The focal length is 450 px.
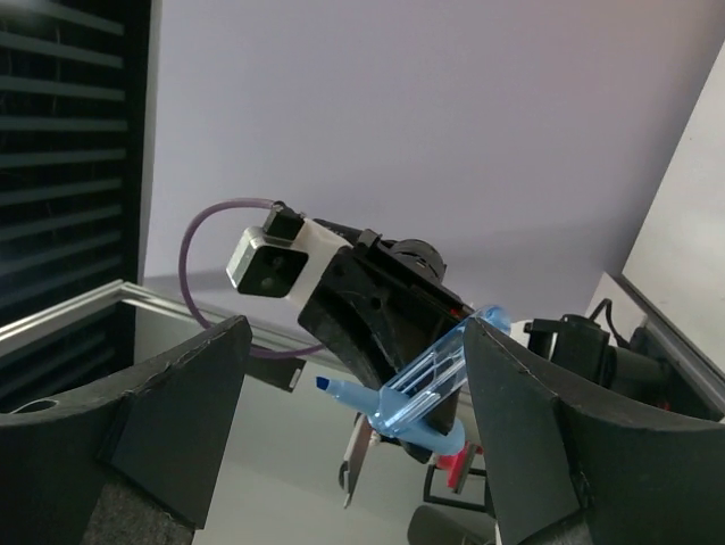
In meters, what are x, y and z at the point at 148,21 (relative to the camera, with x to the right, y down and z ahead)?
(-0.917, -1.075, 1.902)

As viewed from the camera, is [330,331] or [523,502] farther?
[330,331]

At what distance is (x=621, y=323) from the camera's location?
0.626 m

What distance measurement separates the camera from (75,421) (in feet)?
0.215

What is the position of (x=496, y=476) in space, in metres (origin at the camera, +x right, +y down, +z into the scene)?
(0.033, 0.051, 0.111)

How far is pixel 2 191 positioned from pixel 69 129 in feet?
1.145

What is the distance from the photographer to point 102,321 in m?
2.585

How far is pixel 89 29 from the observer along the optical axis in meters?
1.747

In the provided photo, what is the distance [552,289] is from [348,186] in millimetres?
399

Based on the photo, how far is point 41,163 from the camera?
1755 millimetres

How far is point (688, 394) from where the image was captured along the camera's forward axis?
43.1cm

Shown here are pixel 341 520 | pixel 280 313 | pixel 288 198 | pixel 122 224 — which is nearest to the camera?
pixel 288 198

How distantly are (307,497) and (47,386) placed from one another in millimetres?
1561

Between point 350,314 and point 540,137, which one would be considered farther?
point 540,137

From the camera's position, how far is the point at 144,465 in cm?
8.4

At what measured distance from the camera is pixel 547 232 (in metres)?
0.737

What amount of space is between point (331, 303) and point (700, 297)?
0.429m

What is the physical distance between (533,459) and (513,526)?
2.4 centimetres

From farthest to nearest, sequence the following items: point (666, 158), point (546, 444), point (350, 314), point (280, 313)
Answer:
point (280, 313), point (666, 158), point (350, 314), point (546, 444)

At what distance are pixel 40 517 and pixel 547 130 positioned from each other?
76.0cm

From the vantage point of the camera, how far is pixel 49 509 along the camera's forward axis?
6.3 centimetres

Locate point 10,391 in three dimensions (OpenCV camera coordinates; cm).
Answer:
(-164.9, 55.9, 211.0)

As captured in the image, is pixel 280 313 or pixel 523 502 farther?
pixel 280 313
